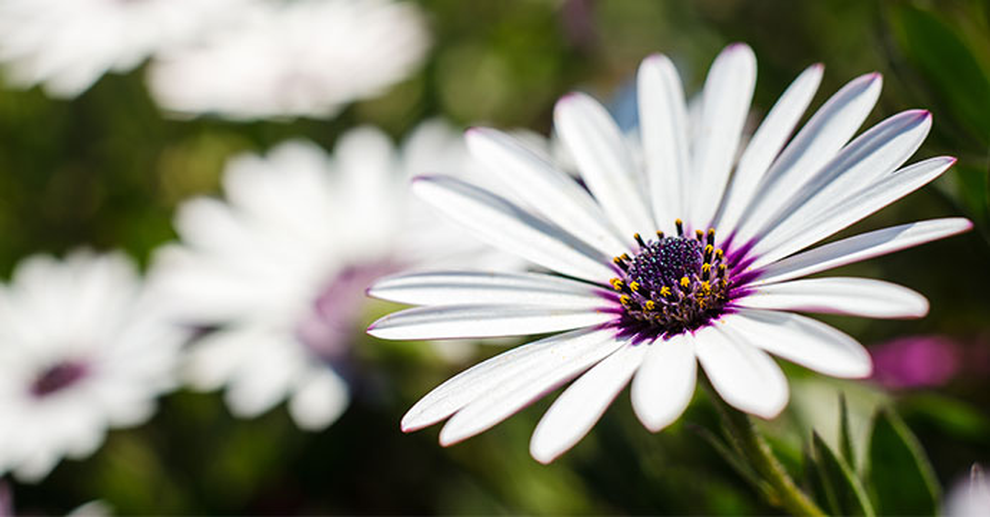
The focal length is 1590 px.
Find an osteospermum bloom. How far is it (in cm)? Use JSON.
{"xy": [670, 256], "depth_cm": 17.7}
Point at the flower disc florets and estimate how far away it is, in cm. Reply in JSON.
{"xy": [672, 283], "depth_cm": 17.1}
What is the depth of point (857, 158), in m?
0.158
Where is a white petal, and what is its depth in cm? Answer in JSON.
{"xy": [482, 322], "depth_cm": 16.1}
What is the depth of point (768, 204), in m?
0.166
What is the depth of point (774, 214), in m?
0.164
